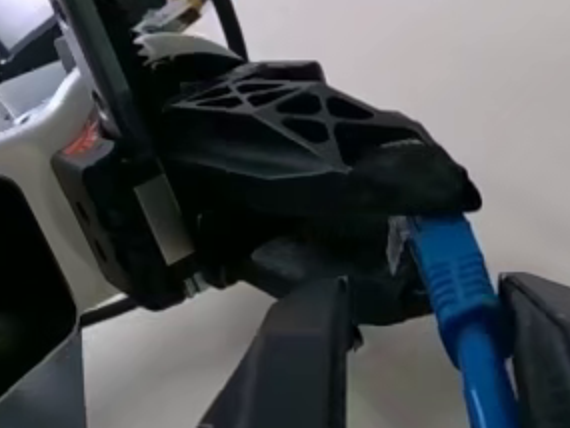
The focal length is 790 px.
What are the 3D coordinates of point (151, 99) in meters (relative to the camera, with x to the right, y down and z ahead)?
(-0.028, -0.024, 0.170)

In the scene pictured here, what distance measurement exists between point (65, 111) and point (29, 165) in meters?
0.016

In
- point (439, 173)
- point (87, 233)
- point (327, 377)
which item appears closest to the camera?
point (327, 377)

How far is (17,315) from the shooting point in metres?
0.180

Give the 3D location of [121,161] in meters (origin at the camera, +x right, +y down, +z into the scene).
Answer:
(-0.034, -0.011, 0.170)

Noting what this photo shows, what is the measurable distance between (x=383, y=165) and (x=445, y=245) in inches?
0.70

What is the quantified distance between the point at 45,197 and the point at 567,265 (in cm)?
15.0

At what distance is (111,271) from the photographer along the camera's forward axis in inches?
7.45

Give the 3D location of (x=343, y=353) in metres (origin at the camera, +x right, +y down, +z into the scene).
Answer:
(0.006, 0.014, 0.076)

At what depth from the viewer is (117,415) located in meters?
0.344

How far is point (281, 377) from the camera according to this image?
0.071 meters

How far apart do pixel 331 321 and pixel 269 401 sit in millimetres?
14

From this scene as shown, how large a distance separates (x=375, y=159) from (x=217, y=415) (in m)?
0.063

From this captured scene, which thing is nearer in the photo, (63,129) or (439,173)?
(439,173)

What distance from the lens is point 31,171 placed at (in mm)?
190

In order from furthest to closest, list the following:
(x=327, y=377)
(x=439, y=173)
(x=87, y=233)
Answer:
(x=87, y=233), (x=439, y=173), (x=327, y=377)

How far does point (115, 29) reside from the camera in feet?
0.539

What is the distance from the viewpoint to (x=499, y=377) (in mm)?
90

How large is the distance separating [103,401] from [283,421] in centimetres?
31.1

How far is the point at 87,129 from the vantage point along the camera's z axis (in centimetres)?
19.4

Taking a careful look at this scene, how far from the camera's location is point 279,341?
0.077m
